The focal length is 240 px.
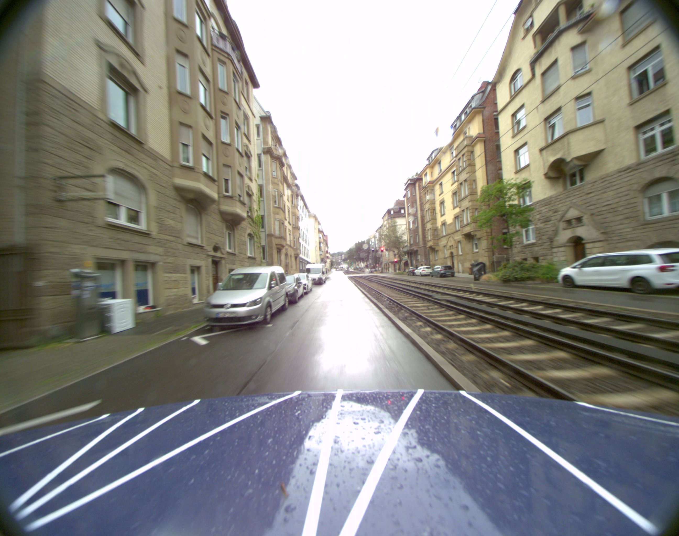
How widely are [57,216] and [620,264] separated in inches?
739

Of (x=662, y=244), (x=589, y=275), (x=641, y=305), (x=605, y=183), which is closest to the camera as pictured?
(x=641, y=305)

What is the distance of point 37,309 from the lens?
5.44 meters

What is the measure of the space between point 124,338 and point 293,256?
29004 millimetres

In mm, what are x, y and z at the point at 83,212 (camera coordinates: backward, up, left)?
(-6450, 1562, 6956)

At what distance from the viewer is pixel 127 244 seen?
25.4 ft

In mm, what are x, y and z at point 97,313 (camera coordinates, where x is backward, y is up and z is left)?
(-6301, -1141, 6421)

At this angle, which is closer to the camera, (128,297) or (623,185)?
(128,297)

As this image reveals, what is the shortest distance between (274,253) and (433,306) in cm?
1934

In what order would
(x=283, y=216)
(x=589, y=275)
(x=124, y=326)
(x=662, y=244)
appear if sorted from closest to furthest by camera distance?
(x=124, y=326) < (x=589, y=275) < (x=662, y=244) < (x=283, y=216)

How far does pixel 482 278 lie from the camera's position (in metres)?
19.1

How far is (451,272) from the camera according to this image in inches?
1063

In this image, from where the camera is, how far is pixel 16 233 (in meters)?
5.52

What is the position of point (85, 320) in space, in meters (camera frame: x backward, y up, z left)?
(-5.87, -1.23, 6.28)

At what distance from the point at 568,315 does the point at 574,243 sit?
1388cm

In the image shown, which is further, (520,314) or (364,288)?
(364,288)

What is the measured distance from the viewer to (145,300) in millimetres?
8674

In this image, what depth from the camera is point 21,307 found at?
213 inches

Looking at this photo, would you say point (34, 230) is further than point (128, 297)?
No

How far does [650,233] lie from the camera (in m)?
12.3

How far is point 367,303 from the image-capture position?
11349 millimetres

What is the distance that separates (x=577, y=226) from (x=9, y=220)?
2566cm

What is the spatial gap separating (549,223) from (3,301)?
2716cm
